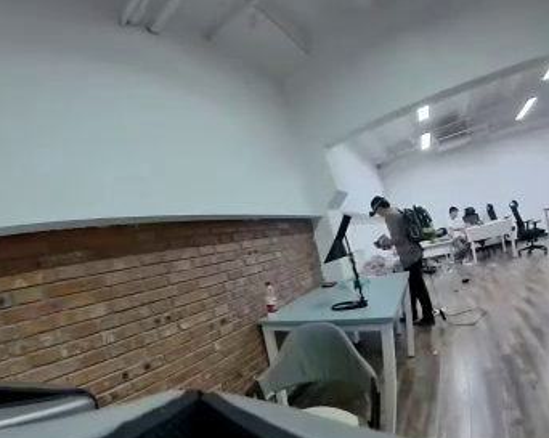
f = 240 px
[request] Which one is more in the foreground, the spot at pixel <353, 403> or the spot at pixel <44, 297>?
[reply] spot at pixel <44, 297>
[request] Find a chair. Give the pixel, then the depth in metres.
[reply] <320, 356>, 1.01m
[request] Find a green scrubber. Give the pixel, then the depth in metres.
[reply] Not in the image.
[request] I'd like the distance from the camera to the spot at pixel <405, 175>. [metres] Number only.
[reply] 6.14
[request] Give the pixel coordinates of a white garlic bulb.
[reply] White garlic bulb not visible.
